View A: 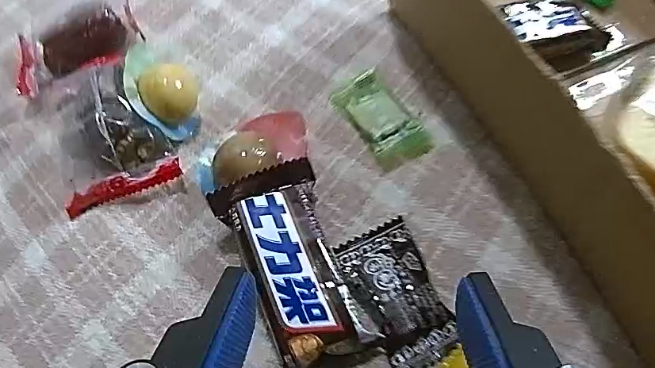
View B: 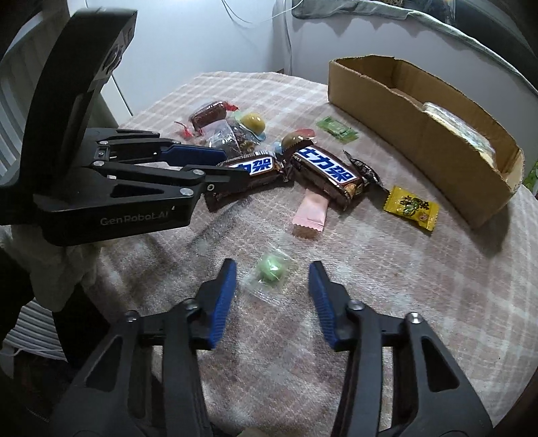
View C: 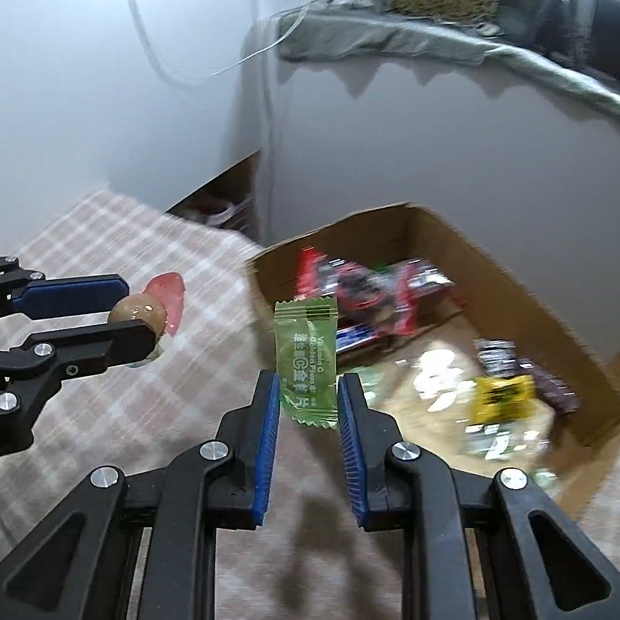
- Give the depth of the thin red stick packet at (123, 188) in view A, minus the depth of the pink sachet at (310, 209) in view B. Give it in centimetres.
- 3.4 cm.
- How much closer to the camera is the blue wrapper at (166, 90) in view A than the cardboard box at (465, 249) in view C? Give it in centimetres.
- 7.5 cm.
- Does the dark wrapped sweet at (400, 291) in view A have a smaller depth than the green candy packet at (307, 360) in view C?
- No.
